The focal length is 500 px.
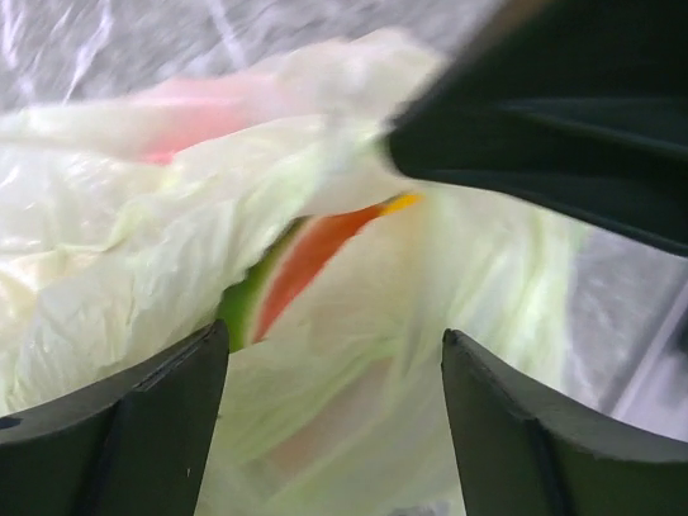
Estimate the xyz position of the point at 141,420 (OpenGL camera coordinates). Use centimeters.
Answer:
(-3.8, -3.0, -9.1)

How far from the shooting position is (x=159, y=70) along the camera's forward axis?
0.876ft

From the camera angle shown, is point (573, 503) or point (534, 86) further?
point (534, 86)

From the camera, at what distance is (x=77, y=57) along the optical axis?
255 millimetres

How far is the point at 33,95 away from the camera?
9.64 inches

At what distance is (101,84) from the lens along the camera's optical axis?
25.6cm

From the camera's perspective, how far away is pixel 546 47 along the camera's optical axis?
91 mm

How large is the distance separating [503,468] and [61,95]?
0.858ft

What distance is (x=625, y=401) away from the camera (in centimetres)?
31.1

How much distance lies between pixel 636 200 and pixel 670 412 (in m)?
0.288

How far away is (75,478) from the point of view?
7.0 cm

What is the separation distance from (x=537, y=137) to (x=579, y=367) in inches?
9.64

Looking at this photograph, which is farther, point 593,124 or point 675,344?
point 675,344

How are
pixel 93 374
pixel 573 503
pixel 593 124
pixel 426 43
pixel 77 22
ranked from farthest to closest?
pixel 426 43 → pixel 77 22 → pixel 93 374 → pixel 593 124 → pixel 573 503

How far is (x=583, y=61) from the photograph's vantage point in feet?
0.299

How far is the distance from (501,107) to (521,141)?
1.0cm

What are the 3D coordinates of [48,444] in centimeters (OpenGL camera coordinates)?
(-3.9, -2.5, -6.4)

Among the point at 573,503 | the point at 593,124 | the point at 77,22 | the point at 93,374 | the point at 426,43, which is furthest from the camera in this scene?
the point at 426,43

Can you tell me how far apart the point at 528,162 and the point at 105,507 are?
109 millimetres

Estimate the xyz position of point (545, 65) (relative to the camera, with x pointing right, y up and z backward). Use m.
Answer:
(0.038, 0.037, -0.094)

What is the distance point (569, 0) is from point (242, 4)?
0.251 metres

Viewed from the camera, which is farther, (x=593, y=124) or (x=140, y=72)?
(x=140, y=72)

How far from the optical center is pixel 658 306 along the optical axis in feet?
1.110
